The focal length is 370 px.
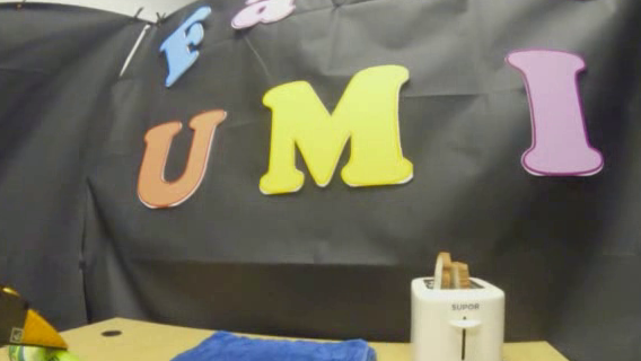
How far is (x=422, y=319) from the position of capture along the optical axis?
0.415m

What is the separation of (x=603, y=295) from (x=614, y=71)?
20.44 inches

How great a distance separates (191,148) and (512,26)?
88.5cm

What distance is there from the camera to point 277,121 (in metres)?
0.876

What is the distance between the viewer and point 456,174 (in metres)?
0.644

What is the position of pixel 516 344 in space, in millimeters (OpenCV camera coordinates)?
(374, 344, 543)

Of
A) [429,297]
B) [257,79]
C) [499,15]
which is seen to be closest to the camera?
[429,297]

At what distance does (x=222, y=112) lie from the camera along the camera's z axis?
0.978m

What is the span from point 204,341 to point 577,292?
74.8 cm

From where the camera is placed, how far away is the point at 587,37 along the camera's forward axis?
56.3cm

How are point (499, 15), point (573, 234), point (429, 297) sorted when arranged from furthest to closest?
point (499, 15)
point (573, 234)
point (429, 297)

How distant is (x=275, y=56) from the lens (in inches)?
37.45

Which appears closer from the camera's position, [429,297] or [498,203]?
[429,297]

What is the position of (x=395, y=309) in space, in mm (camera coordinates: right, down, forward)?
(143, 282, 640)

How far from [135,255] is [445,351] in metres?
0.908

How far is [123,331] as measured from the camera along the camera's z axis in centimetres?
74.8

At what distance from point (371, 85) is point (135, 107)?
88.2 centimetres

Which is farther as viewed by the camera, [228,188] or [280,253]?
[228,188]

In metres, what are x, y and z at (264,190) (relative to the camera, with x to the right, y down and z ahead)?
(-0.130, 0.021, 0.833)

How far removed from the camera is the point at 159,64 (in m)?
1.223

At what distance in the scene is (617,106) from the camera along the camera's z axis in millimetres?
508

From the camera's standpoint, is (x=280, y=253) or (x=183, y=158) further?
(x=183, y=158)

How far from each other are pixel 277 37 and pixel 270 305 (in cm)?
82.0
